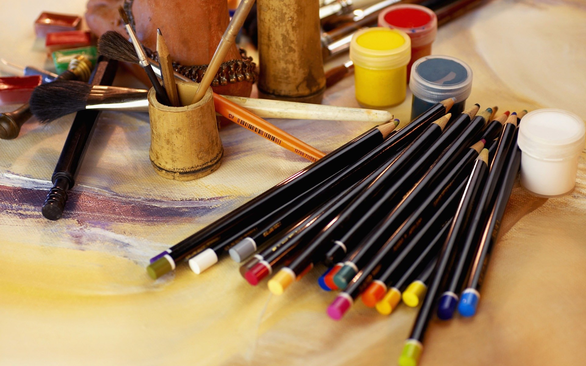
The estimated distance from the orange pencil near (265, 128) to the bamboo pencil holder near (184, 135) is 5.2 centimetres.
The paintbrush near (136, 101) has a depth from the camera of 56.1 centimetres.
In the real scene, the black paintbrush near (84, 99) and the paintbrush near (136, 101) are separated by 3.3 centimetres, point to point.
From where the picture was taken, the black paintbrush near (84, 99) is about 55.5 centimetres away.
Pixel (467, 173) lies at a distance from the colored pencil near (269, 199) of about 11.6 centimetres.
